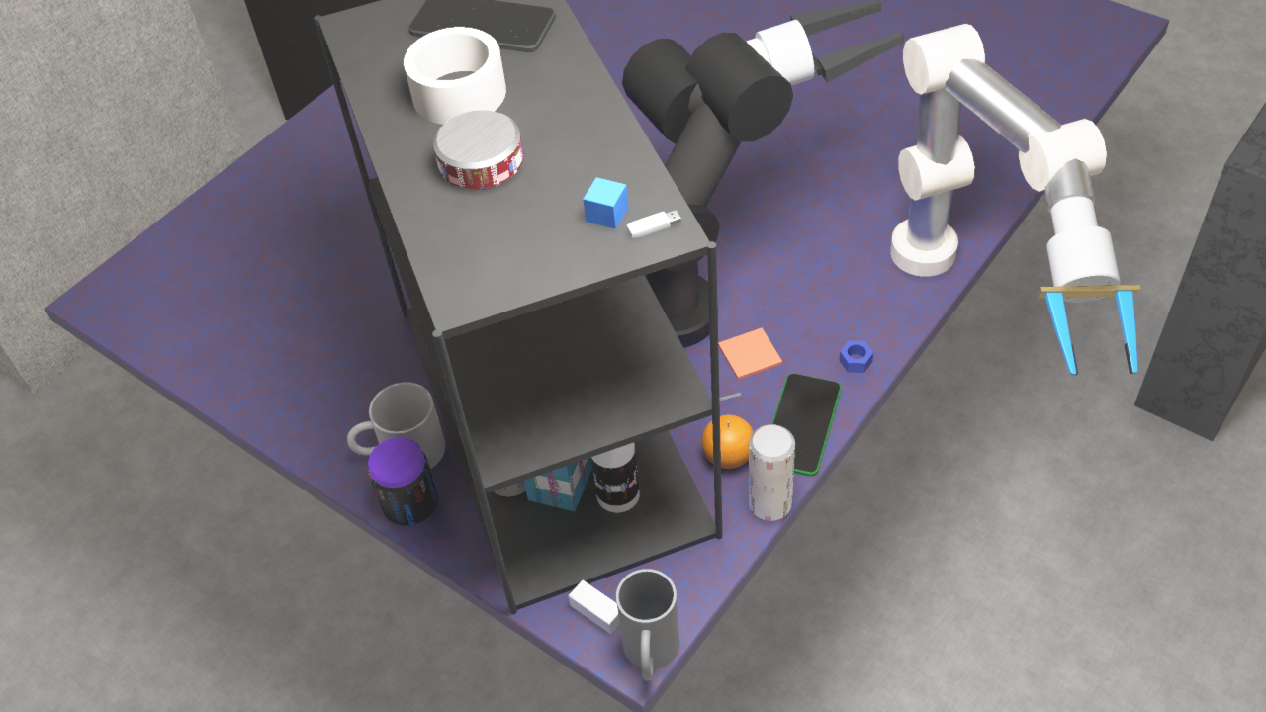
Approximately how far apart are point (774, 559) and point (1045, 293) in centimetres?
114.7

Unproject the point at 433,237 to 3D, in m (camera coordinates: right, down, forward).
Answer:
(-0.188, -0.111, 1.244)

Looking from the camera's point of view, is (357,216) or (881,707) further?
(881,707)

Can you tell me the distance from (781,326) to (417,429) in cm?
52.0

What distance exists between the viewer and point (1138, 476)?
260.8 cm

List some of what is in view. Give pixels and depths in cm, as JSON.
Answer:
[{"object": "phone", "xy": [488, 19], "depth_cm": 144.4}]

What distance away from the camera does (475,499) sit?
1648mm

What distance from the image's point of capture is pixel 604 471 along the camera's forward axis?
155.6 cm

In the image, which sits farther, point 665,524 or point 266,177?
point 266,177

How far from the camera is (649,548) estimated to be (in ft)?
5.21

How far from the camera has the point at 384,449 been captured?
5.241 ft

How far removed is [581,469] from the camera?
1.61 metres

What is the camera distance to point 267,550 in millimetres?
2628

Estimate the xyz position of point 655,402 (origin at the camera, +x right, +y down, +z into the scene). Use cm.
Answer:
(2.4, 5.0, 141.5)

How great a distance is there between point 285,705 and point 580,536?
107.5 cm

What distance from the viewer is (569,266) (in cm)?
120.9

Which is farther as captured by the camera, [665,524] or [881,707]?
[881,707]

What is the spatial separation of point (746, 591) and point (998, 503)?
1.750 feet
